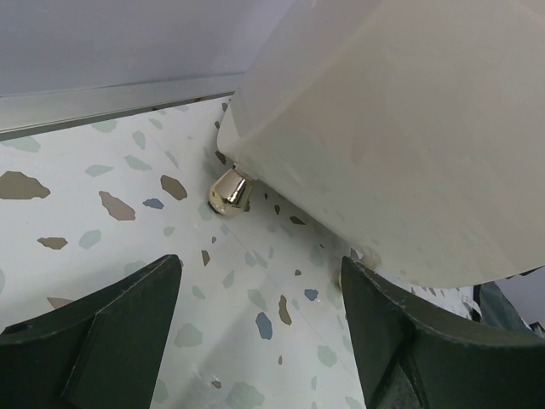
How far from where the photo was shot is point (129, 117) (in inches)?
8.18

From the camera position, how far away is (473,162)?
14.4cm

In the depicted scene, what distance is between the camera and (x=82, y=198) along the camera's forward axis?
0.517 feet

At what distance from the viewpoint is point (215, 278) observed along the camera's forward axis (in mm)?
188

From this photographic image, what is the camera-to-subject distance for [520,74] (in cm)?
12.2

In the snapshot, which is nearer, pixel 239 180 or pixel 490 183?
pixel 490 183

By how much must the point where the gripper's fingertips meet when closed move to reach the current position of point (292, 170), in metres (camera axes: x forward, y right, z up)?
(0.026, 0.016, 0.043)

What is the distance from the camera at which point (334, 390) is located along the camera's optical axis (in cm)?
20.4

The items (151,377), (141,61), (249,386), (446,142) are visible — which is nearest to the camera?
(151,377)

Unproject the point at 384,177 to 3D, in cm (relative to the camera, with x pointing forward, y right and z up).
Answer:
(16.1, 5.2, 1.4)

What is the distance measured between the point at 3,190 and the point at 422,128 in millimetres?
176

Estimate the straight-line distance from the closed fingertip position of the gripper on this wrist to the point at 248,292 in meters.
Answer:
0.058

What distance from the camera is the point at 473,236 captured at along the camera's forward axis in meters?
0.172

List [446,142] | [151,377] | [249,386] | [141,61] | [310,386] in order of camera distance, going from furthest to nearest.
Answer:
[141,61], [310,386], [249,386], [446,142], [151,377]

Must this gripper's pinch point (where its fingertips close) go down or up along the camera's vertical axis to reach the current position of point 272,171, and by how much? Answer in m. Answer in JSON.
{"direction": "up", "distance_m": 0.043}

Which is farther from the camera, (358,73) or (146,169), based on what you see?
(146,169)

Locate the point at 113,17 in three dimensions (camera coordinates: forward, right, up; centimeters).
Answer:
(19.3, -9.6, 11.1)

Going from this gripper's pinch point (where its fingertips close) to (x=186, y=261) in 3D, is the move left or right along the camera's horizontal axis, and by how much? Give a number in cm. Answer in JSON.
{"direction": "left", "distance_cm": 4.2}

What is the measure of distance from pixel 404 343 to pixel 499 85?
107mm

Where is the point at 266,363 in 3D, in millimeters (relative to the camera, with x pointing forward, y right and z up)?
(181, -6, -85)

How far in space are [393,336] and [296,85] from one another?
105 mm

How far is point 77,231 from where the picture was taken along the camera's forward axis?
0.147m

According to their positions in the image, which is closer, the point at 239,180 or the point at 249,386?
the point at 249,386

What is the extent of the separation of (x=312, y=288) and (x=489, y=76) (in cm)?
17.1

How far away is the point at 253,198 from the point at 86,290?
13.8cm

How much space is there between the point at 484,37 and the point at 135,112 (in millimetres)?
214

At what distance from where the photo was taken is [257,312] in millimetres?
196
